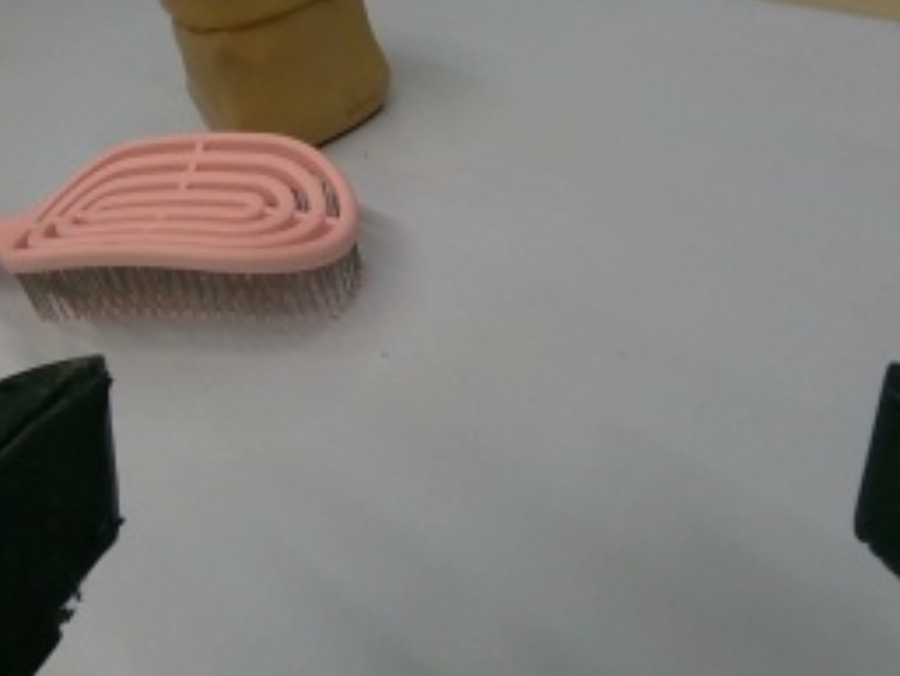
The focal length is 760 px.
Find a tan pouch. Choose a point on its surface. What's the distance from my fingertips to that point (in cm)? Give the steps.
Where the fingertips would meet: at (468, 366), depth ≈ 11.2 cm
Tan pouch: at (278, 47), depth ≈ 28.4 cm
Ahead = object depth − fingertip depth = 28.4 − 11.2 = 17.2 cm
Right of the fingertips ≈ -5.8 cm
Down from the fingertips ≈ -10.9 cm
Distance = √(ahead² + right² + down²) = √(17.2² + (-5.8)² + (-10.9)²) = 21.2 cm
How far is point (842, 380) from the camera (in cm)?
20.4
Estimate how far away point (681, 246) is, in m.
0.25
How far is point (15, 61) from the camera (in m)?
0.43
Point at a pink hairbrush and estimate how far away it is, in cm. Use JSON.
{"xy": [201, 225], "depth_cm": 23.5}
